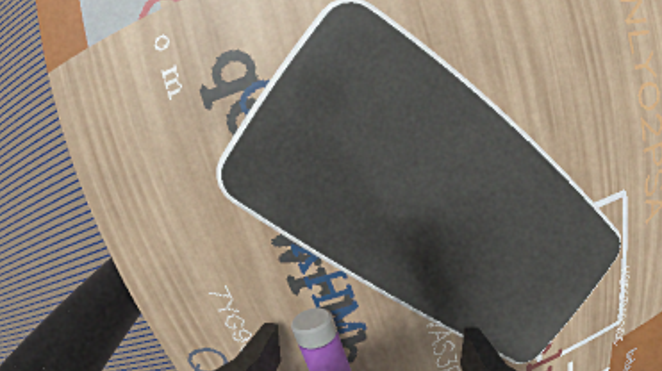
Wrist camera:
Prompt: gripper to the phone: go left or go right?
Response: right

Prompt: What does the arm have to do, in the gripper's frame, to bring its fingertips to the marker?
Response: 15 millimetres to the left / 5 millimetres down / 5 millimetres back

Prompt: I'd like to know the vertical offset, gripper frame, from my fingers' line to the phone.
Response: 61 millimetres up

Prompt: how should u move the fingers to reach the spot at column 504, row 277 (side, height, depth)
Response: 51 millimetres to the right / 25 millimetres up / 6 millimetres forward

